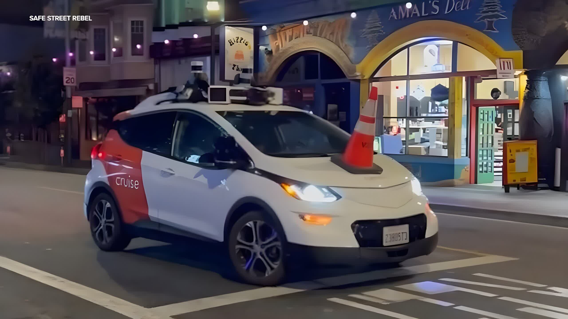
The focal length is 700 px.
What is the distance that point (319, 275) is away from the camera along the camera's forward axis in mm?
7461

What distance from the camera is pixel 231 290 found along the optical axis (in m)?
6.81

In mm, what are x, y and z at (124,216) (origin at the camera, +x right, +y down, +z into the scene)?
(-1957, 702, 8523)

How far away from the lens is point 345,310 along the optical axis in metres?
6.07

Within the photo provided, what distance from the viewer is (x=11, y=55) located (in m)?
48.1

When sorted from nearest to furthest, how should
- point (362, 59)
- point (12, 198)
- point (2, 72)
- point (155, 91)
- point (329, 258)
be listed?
point (329, 258) → point (12, 198) → point (362, 59) → point (155, 91) → point (2, 72)

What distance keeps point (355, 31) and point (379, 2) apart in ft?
4.07

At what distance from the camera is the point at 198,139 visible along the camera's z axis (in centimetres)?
770

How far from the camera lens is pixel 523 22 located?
16594 millimetres

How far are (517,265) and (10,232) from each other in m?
7.31

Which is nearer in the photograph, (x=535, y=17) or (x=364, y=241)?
(x=364, y=241)

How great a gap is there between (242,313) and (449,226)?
6.48 m

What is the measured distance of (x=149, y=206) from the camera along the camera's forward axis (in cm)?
805

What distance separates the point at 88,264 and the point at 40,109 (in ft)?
101

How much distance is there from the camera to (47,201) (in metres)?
15.0

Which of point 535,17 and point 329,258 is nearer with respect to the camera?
point 329,258

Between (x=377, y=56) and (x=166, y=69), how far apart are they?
13835mm

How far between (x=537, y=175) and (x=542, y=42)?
3.18 meters

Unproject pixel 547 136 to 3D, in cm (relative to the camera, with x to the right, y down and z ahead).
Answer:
(644, -56, 1703)

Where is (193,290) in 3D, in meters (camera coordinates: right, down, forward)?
(-0.89, 1.29, 6.83)

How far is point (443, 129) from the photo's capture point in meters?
18.7

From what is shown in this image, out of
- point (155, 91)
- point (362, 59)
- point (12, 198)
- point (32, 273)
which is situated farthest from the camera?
point (155, 91)
